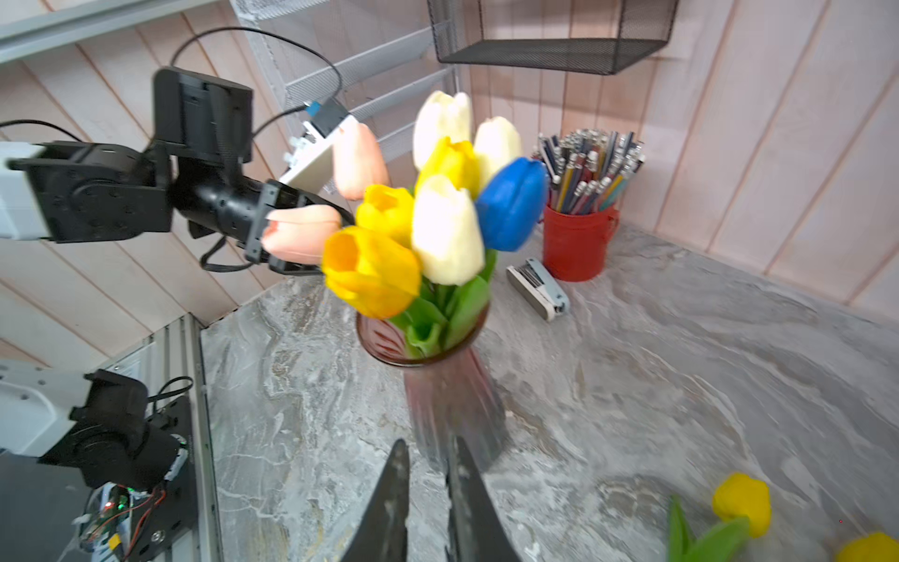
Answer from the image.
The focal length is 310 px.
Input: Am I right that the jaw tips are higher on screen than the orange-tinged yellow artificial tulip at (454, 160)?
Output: no
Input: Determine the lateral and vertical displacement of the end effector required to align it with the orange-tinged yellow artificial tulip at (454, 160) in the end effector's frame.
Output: right: 10 mm; up: 66 mm
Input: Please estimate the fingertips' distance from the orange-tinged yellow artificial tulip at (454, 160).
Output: about 122 mm
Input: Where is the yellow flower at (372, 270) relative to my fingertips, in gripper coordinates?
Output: left: 23 mm; up: 37 mm; forward: 45 mm
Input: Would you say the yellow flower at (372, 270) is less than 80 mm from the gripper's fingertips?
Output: yes
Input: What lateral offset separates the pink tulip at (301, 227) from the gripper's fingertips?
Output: left: 87 mm
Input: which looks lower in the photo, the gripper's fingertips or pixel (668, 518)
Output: pixel (668, 518)
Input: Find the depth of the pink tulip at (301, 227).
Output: about 207 mm
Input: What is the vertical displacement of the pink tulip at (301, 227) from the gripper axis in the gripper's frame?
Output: up: 23 mm
